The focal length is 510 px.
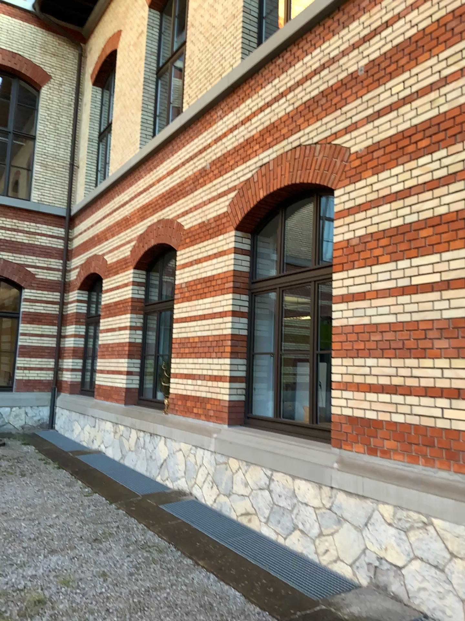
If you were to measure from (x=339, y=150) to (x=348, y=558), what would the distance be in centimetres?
351

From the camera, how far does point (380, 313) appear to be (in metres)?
4.20

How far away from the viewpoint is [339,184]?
15.6 feet

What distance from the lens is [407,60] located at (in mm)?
4211

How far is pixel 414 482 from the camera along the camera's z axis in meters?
3.76

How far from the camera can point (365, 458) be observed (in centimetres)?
416

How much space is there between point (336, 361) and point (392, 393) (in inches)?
26.2

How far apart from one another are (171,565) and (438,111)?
4.14m

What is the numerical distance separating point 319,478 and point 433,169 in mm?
2680

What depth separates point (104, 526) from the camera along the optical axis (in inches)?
196

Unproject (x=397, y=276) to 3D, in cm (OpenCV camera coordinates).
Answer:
(132, -22, 409)

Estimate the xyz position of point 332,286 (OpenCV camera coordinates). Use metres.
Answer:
(0.92, -0.16, 4.70)

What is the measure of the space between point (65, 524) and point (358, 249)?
3.79 m

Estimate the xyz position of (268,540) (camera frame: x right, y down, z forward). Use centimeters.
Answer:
(34, 214, 466)

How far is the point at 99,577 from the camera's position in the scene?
3.89 metres

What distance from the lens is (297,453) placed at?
15.6 ft

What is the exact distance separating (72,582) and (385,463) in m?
2.51

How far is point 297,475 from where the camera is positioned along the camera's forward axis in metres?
4.61
